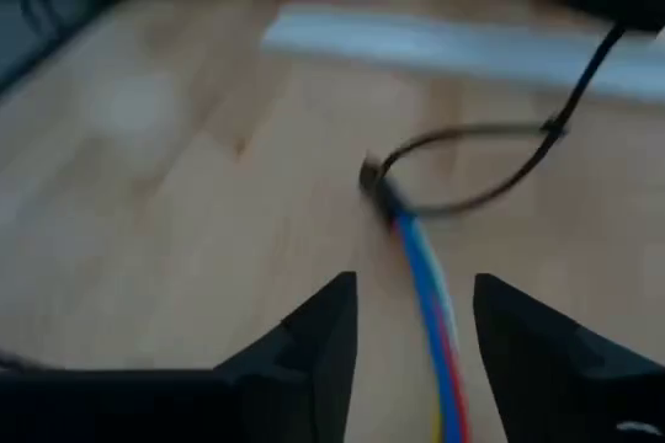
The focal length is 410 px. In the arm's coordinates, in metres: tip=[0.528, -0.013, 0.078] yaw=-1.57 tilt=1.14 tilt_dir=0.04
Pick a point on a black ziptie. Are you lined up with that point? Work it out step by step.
Black ziptie: at (469, 174)
Going straight down, the gripper lands at: (413, 395)
Error right in the picture ≈ 0.040 m
Error up in the picture ≈ 0.116 m
Picture right, in the arm's axes = (cos(yaw), sin(yaw)) = (cos(-1.57), sin(-1.57)) = (0.001, -1.000)
Picture up, in the arm's axes = (-sin(yaw), cos(yaw)) = (1.000, 0.001)
Move = error right * picture right + error up * picture up = 0.040 * (0.001, -1.000) + 0.116 * (1.000, 0.001) = (0.116, -0.040) m
Goal = tip + move = (0.528, -0.013) + (0.116, -0.040) = (0.644, -0.053) m
Length of the move = sqrt(0.116^2 + (-0.040)^2) = 0.123 m
Lined up (within 0.02 m)? 0.123 >= 0.02, so no
